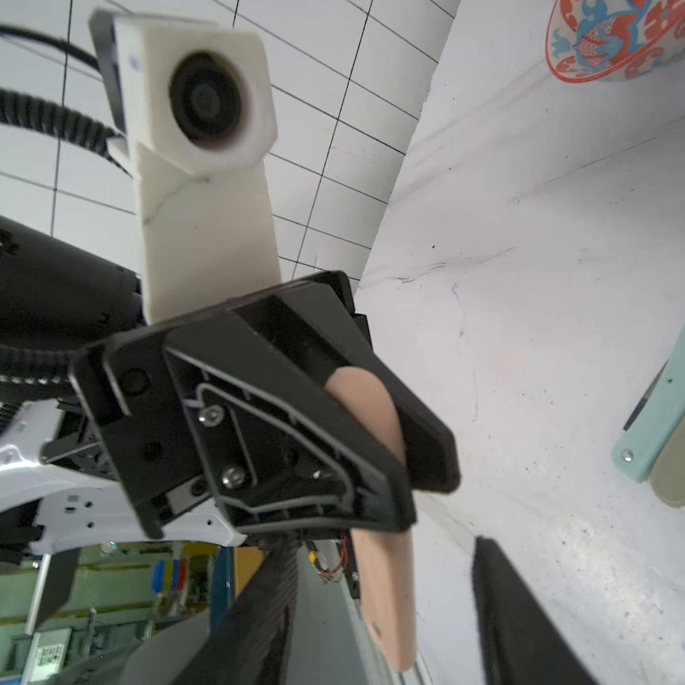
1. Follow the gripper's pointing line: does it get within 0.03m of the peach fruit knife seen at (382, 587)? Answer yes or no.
Yes
